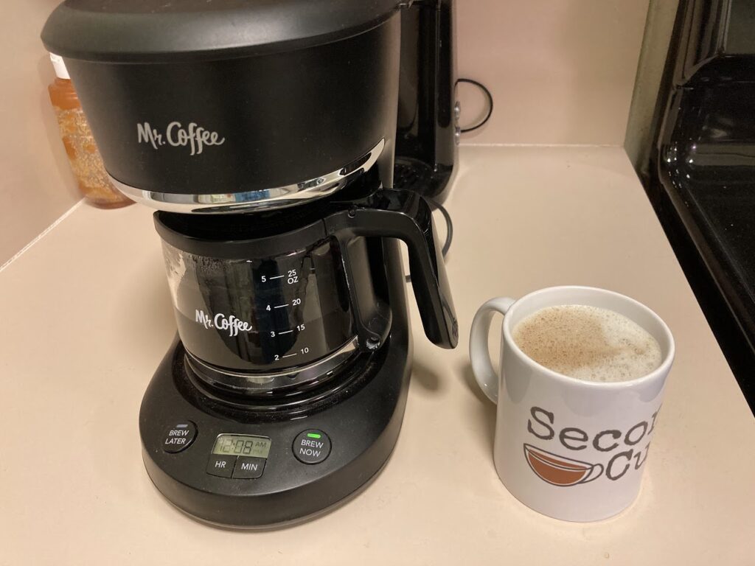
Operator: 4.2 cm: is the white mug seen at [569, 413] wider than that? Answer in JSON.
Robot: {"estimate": true}
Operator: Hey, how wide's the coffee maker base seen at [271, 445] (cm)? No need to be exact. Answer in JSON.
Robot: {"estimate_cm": 14}
